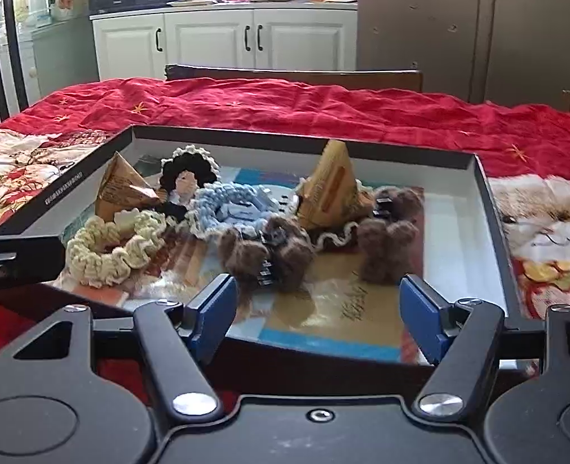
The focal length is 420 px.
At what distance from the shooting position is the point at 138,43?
1809 mm

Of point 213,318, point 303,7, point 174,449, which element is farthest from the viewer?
point 303,7

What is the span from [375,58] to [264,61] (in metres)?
0.617

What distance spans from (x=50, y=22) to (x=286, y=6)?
1.197 metres

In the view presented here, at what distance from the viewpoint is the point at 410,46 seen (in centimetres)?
121.5

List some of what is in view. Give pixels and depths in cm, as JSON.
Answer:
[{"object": "box", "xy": [498, 242], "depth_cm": 22.8}, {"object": "brown clip", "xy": [278, 253], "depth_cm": 23.5}]

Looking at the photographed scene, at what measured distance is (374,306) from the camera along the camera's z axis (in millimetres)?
232

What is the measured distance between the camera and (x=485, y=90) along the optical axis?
122.5 centimetres

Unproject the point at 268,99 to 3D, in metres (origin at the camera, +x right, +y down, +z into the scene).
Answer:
(-0.023, -0.170, 0.522)

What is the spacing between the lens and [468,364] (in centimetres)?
6.8

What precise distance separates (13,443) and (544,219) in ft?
1.154

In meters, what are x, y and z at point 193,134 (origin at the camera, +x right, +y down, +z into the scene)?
(-0.085, -0.087, 0.369)

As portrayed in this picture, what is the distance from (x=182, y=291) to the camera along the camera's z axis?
0.247m

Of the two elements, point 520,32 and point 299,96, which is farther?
point 520,32

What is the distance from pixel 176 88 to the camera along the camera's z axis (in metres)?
0.588

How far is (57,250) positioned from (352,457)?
0.467 feet

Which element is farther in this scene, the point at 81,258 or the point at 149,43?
the point at 149,43

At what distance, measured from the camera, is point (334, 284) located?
0.249 m
